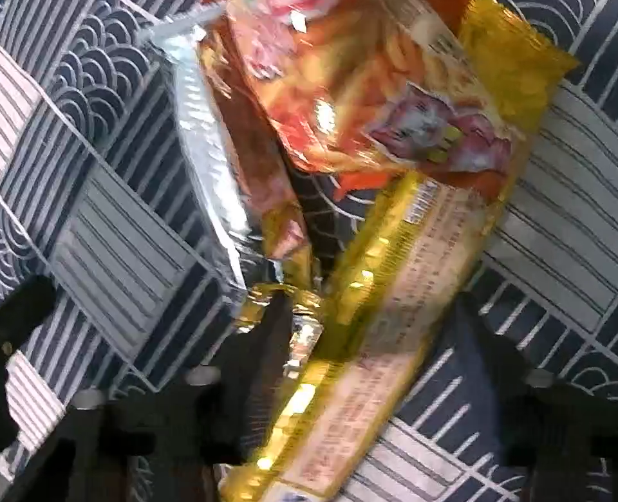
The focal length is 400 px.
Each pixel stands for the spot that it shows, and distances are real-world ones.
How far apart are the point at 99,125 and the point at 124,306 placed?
0.093 metres

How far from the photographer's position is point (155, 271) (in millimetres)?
179

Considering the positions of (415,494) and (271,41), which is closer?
(271,41)

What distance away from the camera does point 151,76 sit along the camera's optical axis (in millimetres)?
168

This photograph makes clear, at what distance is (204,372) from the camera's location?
0.086 m

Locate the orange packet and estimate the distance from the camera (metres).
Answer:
(347, 45), 0.072 metres

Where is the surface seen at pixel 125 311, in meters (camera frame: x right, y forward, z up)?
(-0.094, 0.186, -0.032)

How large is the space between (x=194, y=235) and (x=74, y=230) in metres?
0.081

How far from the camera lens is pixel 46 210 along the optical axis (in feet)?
0.641

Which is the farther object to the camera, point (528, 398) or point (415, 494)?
point (415, 494)

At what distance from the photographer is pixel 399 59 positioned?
0.077m

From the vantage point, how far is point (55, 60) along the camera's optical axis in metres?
0.182

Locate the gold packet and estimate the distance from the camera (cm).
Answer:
[380,322], 11.3 cm

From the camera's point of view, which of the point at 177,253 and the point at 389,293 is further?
the point at 177,253

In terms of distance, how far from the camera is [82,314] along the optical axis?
0.639ft

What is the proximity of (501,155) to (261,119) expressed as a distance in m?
0.086

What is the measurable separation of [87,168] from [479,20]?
0.195 metres

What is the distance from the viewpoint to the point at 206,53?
129 mm

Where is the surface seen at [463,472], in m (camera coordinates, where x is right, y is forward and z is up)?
(0.060, 0.139, -0.095)
